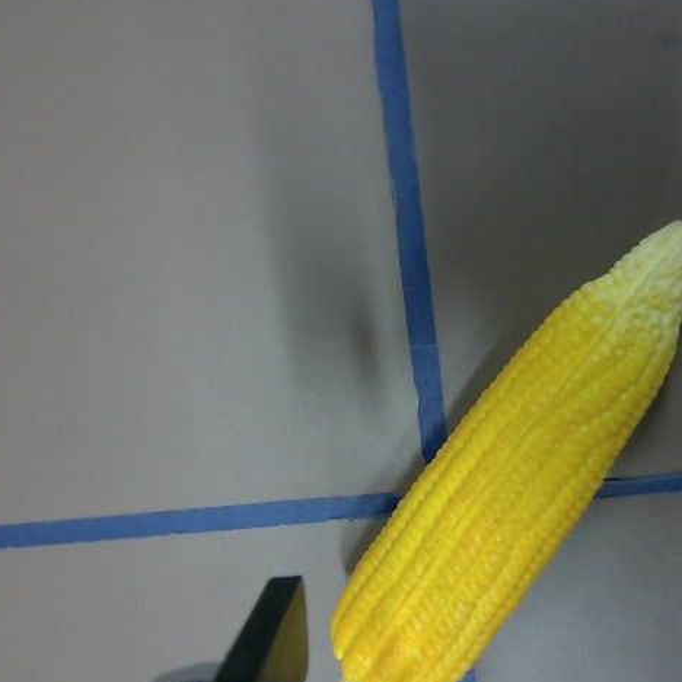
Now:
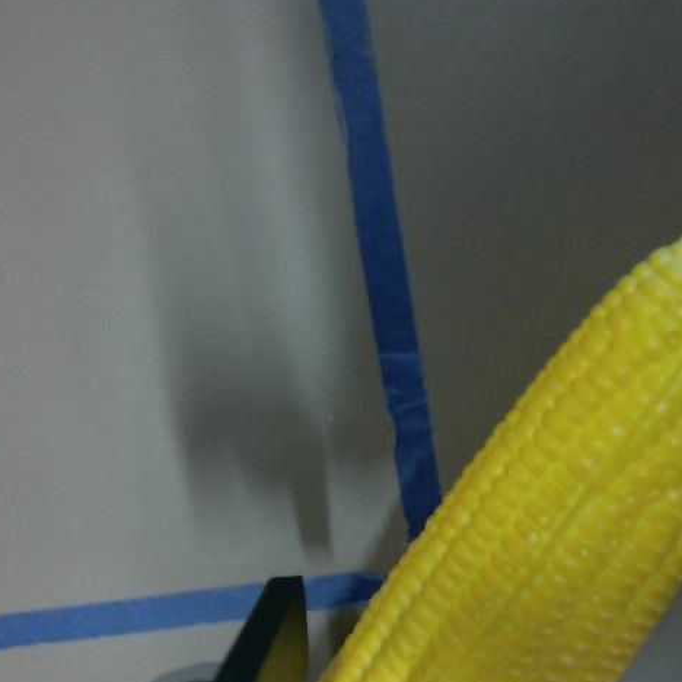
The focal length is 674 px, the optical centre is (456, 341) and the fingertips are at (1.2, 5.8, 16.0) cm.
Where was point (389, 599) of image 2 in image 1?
[412, 497]
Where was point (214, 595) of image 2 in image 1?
[292, 505]
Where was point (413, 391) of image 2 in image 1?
[432, 370]
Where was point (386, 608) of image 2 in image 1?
[410, 502]
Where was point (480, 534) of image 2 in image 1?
[469, 453]
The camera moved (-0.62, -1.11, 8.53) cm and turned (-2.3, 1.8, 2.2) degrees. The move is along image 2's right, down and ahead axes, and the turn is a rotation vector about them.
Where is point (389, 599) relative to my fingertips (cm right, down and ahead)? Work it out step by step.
In image 1: (412, 497)
Lens distortion: small
With the camera's turn undone = (412, 497) rotated by (2.3, -1.8, -2.2) degrees = (397, 471)
Shift in y = 471 - 599 = -128 px
Pixels from centre = 471 - 341 = 130 px
Depth = (focal length * move down - pixels from centre * move ahead) / shift = (674 * (-1.11) - 130 * 8.53) / (-128) = (-748.14 - 1108.9) / (-128) = -1857.04 / (-128) = 14.5 cm
Right of the camera = (x - centre x) * depth / focal length = (389 - 456) * 14.5 / 674 = -1.4 cm
Down from the camera = (y - centre y) * depth / focal length = (599 - 341) * 14.5 / 674 = 5.6 cm
From the fingertips = (right, down, depth) - fingertips = (-1.4, 5.6, 14.5) - (1.2, 5.8, 16.0) = (-2.6, -0.2, -1.5) cm
Would closing now pinch that exact spot? maybe
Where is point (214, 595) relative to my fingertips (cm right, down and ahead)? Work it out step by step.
In image 1: (292, 505)
Lens distortion: small
With the camera's turn undone = (292, 505) rotated by (2.3, -1.8, -2.2) degrees = (277, 484)
Shift in y = 484 - 595 = -111 px
Pixels from centre = 484 - 341 = 143 px
Depth = (focal length * move down - pixels from centre * move ahead) / shift = (674 * (-1.11) - 143 * 8.53) / (-111) = (-748.14 - 1219.79) / (-111) = -1967.93 / (-111) = 17.7 cm
Right of the camera = (x - centre x) * depth / focal length = (214 - 456) * 17.7 / 674 = -6.4 cm
Down from the camera = (y - centre y) * depth / focal length = (595 - 341) * 17.7 / 674 = 6.7 cm
From the fingertips = (right, down, depth) - fingertips = (-6.4, 6.7, 17.7) - (1.2, 5.8, 16.0) = (-7.6, 0.9, 1.7) cm
Would closing now pinch that exact spot? no
